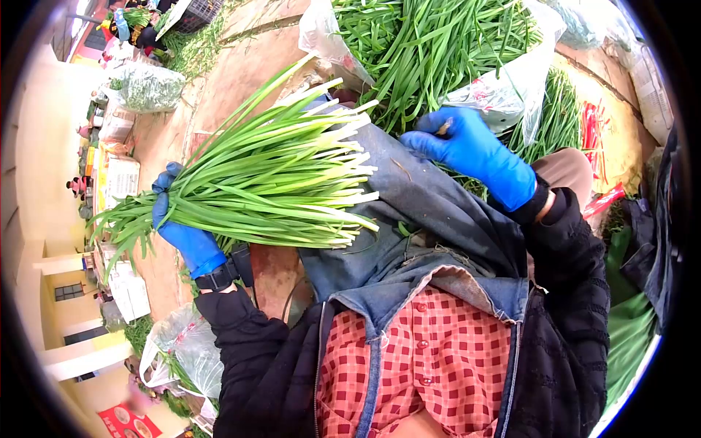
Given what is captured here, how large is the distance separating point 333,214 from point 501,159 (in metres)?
0.193

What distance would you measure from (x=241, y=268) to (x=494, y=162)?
1.202ft

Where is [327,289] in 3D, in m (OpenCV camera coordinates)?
(-0.028, 0.136, 0.348)

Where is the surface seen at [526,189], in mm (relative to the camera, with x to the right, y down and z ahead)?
(190, -18, 178)

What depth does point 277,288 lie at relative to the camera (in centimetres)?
45.8

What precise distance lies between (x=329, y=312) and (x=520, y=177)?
0.862 feet

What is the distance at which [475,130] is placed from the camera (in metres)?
0.188

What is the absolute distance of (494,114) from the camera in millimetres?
397

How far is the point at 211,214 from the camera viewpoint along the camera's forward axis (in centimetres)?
22.5

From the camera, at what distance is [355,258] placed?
1.054 ft

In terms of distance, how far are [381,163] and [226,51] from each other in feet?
4.232

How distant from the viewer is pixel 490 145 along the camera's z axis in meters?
0.189

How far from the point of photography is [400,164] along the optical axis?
14.13 inches

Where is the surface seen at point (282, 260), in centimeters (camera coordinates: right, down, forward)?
(-13.0, 11.4, 44.8)

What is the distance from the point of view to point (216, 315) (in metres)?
0.253

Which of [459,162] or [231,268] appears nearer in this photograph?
[459,162]

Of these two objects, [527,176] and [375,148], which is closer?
[527,176]

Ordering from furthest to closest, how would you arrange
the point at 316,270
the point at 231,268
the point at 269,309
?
the point at 269,309, the point at 316,270, the point at 231,268

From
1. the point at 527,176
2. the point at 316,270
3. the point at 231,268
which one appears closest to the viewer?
the point at 527,176

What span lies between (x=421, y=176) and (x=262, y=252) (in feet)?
1.180

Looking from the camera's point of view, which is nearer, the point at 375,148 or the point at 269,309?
the point at 375,148

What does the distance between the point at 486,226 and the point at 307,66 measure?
846 millimetres

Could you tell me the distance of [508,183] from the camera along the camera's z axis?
0.189 m
